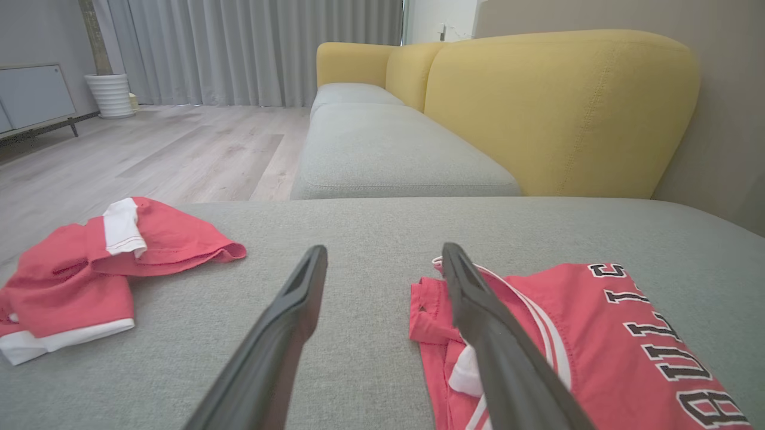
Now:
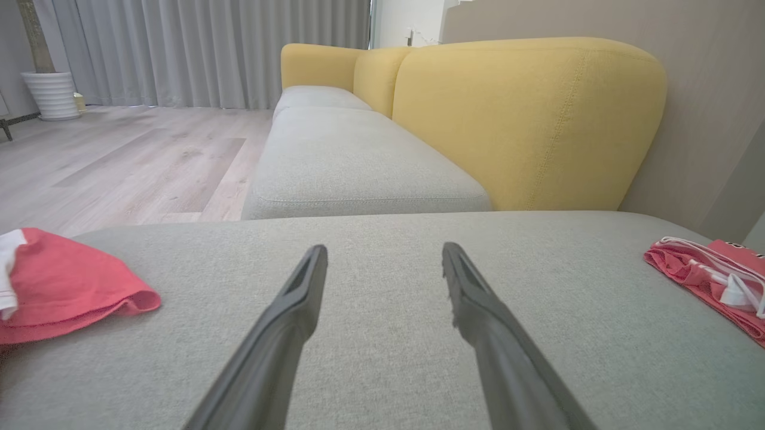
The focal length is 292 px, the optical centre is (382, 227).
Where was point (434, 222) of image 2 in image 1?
[465, 202]
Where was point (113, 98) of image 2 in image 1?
[163, 98]
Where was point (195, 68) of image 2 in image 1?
[237, 68]
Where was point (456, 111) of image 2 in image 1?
[488, 104]
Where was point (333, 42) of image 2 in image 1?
[367, 39]
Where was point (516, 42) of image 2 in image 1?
[549, 35]
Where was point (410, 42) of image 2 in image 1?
[442, 37]
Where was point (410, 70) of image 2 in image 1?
[443, 65]
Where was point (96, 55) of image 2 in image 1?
[148, 58]
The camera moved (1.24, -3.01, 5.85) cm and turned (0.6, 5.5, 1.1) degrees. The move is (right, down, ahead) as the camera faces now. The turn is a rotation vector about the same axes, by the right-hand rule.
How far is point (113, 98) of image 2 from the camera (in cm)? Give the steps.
Same point in image 1: (163, 98)
Lens distortion: too large to triangulate
Estimated depth ≈ 295.4 cm
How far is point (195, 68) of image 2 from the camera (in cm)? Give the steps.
Same point in image 1: (237, 68)
Lens distortion: small
With the camera's turn undone = (237, 68) rotated by (-0.6, -5.5, -1.1) degrees = (198, 67)
Disparity in x = 198 − 195 = 3 px, too small to triangulate
Estimated depth ≈ 302.5 cm
